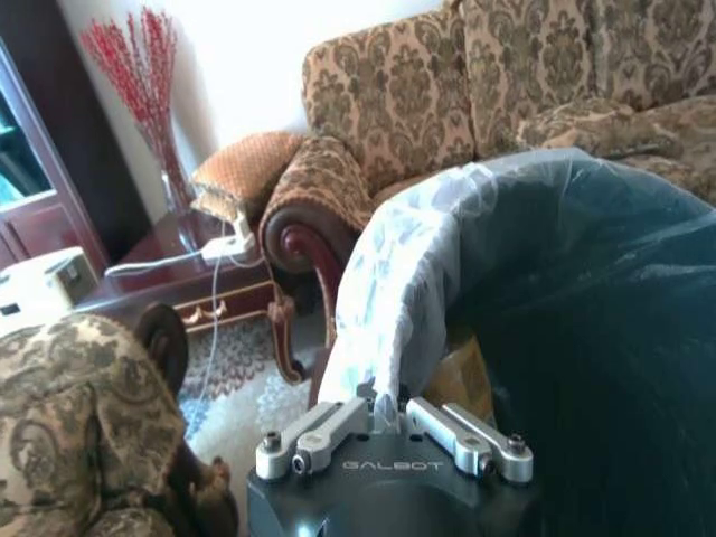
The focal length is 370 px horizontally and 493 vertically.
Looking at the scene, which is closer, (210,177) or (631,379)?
(631,379)

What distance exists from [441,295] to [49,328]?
3.568ft

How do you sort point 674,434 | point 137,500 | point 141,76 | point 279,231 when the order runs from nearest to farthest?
point 674,434
point 137,500
point 279,231
point 141,76

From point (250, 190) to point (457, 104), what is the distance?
3.151 feet

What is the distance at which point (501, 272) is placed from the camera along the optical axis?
0.277 metres

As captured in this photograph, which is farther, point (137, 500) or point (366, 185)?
point (366, 185)

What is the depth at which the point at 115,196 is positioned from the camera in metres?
1.957

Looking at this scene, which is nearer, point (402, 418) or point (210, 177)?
point (402, 418)

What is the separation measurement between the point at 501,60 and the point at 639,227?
1560 mm

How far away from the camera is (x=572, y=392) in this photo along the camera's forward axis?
0.290 metres

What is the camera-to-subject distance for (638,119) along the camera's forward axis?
128.6 cm

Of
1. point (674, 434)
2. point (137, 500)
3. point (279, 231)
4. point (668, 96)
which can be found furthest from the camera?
point (668, 96)

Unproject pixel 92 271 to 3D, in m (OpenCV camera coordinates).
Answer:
(-1.275, 0.002, 1.711)

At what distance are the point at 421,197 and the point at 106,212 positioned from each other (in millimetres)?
2141

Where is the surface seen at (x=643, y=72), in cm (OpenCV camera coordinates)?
(120.0, -63.4, 154.5)

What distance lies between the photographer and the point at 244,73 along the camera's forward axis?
1918mm

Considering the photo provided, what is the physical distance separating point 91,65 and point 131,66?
1.103 feet

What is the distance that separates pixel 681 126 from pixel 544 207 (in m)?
1.607

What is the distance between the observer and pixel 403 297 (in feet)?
0.696

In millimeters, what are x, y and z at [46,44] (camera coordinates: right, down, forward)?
(-1464, -786, 1689)

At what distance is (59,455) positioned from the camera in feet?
2.468

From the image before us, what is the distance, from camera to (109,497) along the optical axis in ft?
2.590

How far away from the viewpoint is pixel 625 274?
252mm
